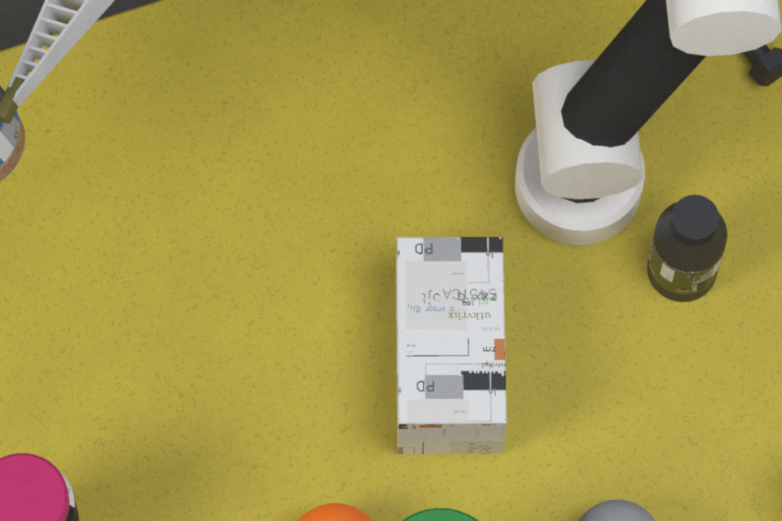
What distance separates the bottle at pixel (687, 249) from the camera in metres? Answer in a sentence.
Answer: In camera coordinates, the bottle at pixel (687, 249) has a depth of 2.24 metres.
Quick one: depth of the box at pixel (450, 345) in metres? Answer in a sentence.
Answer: The z-distance from the camera to the box at pixel (450, 345) is 2.23 metres.
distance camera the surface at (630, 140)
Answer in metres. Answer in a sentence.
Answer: The depth of the surface at (630, 140) is 2.22 metres.
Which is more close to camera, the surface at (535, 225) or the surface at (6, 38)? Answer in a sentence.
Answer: Of the surface at (535, 225) and the surface at (6, 38), the shallower in depth is the surface at (535, 225).
